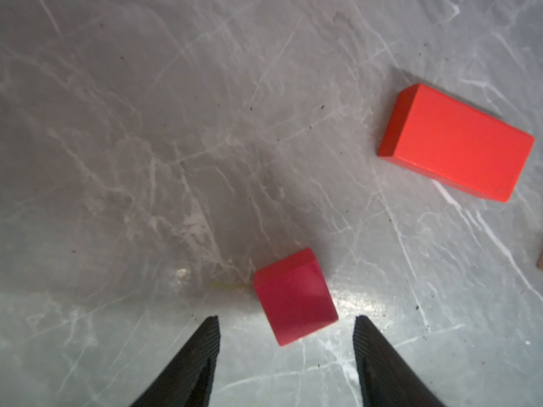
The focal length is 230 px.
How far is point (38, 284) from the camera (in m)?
0.10
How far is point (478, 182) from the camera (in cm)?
10.1
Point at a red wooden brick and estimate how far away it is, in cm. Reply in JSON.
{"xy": [443, 140], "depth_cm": 9.7}
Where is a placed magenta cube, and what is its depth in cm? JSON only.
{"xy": [292, 290], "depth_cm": 10.0}
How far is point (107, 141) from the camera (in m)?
0.10
